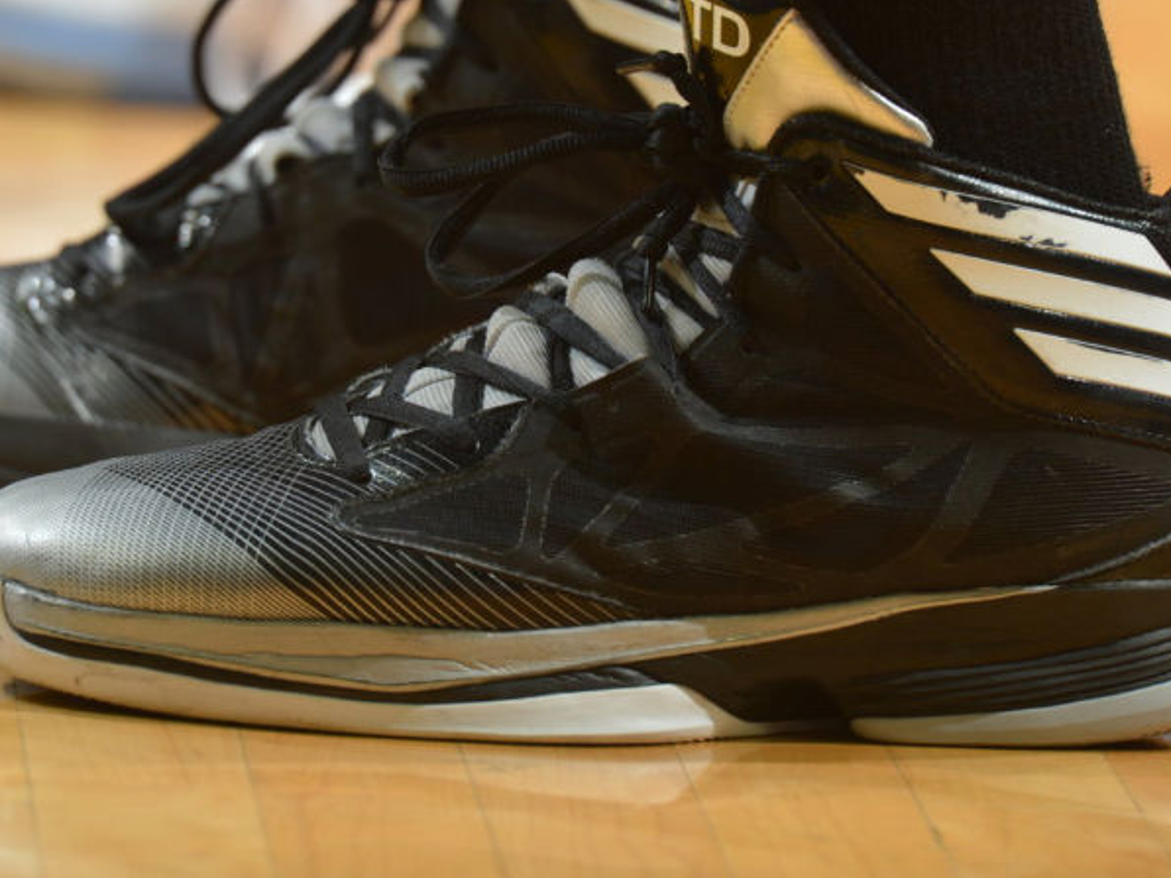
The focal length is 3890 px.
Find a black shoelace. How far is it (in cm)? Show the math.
Position in the image: (547, 309)
Edge pixels: (309, 446), (724, 140)
Apparent size = sqrt((724 - 309)^2 + (446 - 140)^2) = 516 px
Physical size ≈ 13.1 cm
Depth = focal length * physical size / apparent size = 3890 * 13.1 / 516 = 98.8 cm
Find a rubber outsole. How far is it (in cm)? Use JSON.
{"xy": [582, 712], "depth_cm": 98.7}
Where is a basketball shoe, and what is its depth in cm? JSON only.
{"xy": [704, 460], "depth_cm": 97.4}
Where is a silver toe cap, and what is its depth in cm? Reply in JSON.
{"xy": [120, 548], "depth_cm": 98.1}
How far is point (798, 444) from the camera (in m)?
0.971
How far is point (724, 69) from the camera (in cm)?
97.6
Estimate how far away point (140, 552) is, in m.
0.980
